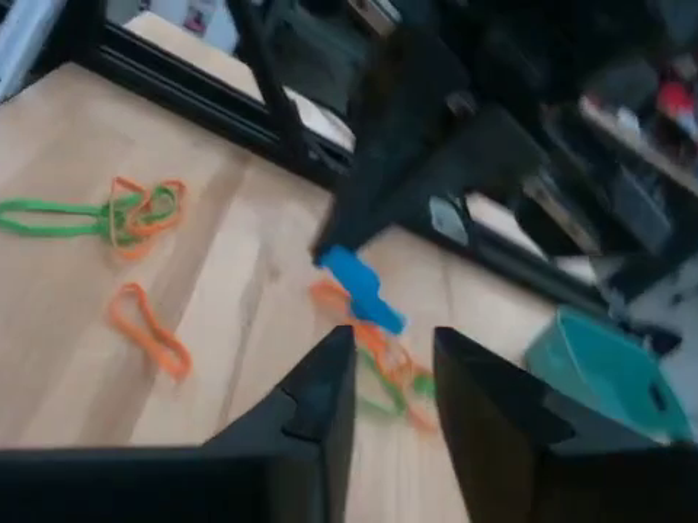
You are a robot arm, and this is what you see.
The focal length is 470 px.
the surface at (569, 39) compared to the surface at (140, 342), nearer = the surface at (569, 39)
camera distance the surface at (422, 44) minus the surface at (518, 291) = -43.9 cm
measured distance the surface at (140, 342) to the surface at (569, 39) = 26.7 cm
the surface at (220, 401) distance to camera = 28.6 cm
